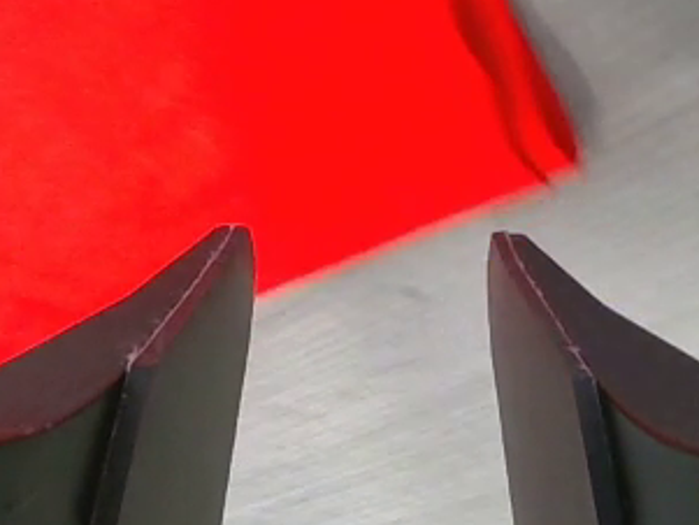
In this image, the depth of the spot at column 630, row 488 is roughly 6.9 cm.
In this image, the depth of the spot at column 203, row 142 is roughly 24.3 cm.
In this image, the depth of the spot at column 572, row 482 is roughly 8.9 cm.
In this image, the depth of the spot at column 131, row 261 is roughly 27.9 cm.
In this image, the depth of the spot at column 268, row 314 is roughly 25.5 cm.
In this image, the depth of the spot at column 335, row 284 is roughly 23.8 cm.
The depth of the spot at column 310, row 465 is 26.6 cm.
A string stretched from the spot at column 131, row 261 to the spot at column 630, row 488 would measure 22.8 cm.
